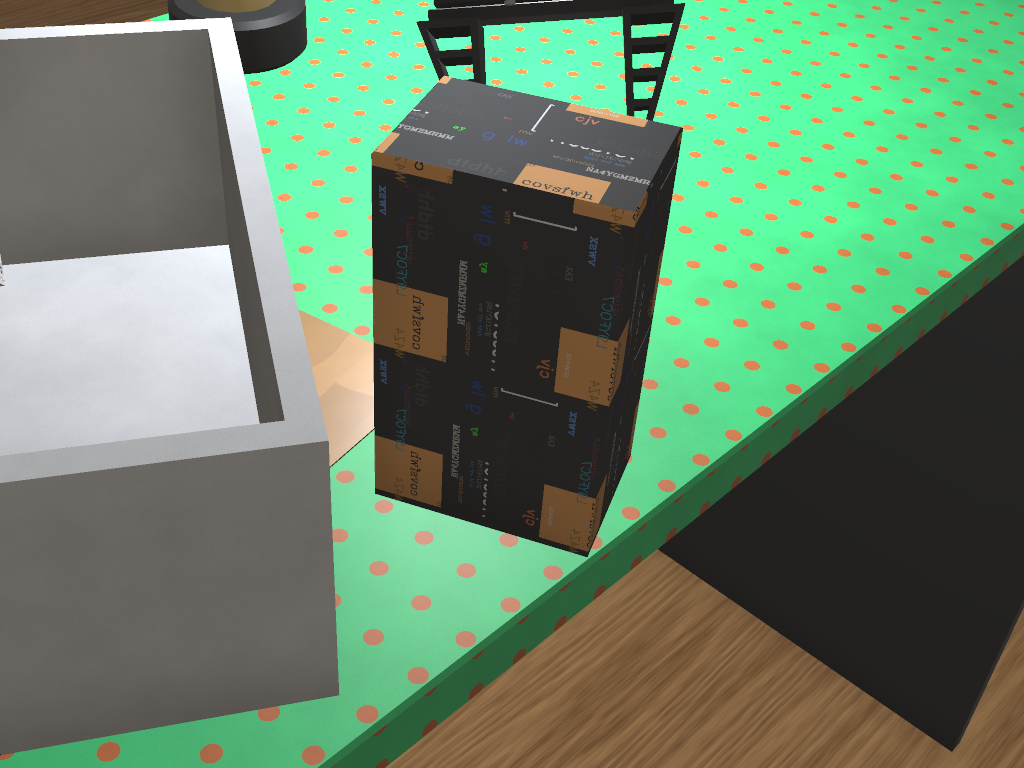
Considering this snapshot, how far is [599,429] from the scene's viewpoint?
0.46 meters

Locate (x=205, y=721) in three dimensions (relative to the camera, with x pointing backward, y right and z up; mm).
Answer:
(-436, -105, -115)

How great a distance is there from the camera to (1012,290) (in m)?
1.22

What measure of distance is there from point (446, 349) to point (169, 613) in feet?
0.45

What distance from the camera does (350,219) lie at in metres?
0.69

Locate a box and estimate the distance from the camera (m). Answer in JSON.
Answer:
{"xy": [514, 305], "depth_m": 0.443}

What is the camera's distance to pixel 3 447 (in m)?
0.53

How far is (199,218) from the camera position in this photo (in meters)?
0.64

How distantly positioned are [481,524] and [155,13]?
2814 millimetres

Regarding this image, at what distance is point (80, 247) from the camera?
2.084 feet

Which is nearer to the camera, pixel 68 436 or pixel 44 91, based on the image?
pixel 68 436

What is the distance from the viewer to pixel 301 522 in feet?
1.28

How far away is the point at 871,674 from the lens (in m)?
1.58

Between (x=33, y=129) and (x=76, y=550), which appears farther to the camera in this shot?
(x=33, y=129)

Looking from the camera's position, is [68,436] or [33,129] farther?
[33,129]

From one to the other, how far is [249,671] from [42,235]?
0.30m

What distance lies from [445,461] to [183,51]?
0.780 ft

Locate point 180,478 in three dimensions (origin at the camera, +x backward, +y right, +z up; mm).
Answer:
(-366, -95, -27)
